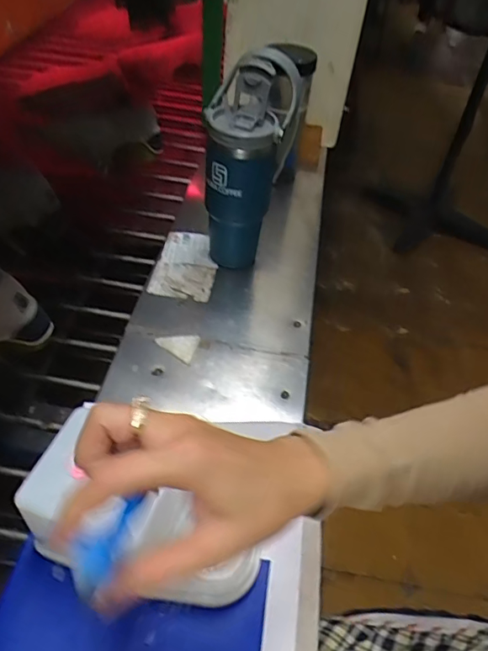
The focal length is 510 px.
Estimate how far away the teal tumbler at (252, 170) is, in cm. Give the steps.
Opposite edges: (282, 50), (210, 258)
Real size: about 29.1 cm
Size in the image = sqrt((282 - 210)^2 + (258 - 50)^2) = 220 px
Distance = focal length * real size / size in the image = 510 * 29.1 / 220 = 67.5 cm
